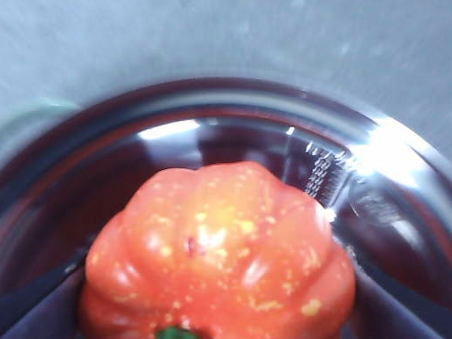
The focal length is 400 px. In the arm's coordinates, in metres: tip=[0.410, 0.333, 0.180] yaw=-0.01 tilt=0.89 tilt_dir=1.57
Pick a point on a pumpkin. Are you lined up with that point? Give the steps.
Pumpkin: at (222, 276)
Going straight down, the gripper lands at: (215, 263)
Error right in the picture ~ 0.001 m
Error up in the picture ~ -0.016 m
Picture right, in the arm's axes = (cos(yaw), sin(yaw)) = (cos(-0.01), sin(-0.01)) = (1.000, -0.010)
Picture up, in the arm's axes = (-sin(yaw), cos(yaw)) = (0.010, 1.000)
Move = error right * picture right + error up * picture up = 0.001 * (1.000, -0.010) + (-0.016) * (0.010, 1.000) = (0.001, -0.016) m
New position = tip + move = (0.410, 0.333) + (0.001, -0.016) = (0.411, 0.317) m
Distance to move = sqrt(0.001**2 + (-0.016)**2) = 0.016 m
Lined up (within 0.02 m)? 0.016 < 0.02, so yes
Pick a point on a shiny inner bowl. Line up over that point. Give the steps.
Shiny inner bowl: at (403, 215)
Going straight down, the gripper lands at: (215, 263)
Error right in the picture ~ 0.088 m
Error up in the picture ~ 0.038 m
Picture right, in the arm's axes = (cos(yaw), sin(yaw)) = (cos(-0.01), sin(-0.01)) = (1.000, -0.010)
Picture up, in the arm's axes = (-sin(yaw), cos(yaw)) = (0.010, 1.000)
Move = error right * picture right + error up * picture up = 0.088 * (1.000, -0.010) + 0.038 * (0.010, 1.000) = (0.088, 0.037) m
New position = tip + move = (0.410, 0.333) + (0.088, 0.037) = (0.498, 0.370) m
Distance to move = sqrt(0.088**2 + 0.037**2) = 0.095 m
Already lined up (within 0.02 m)? 0.095 >= 0.02, so no
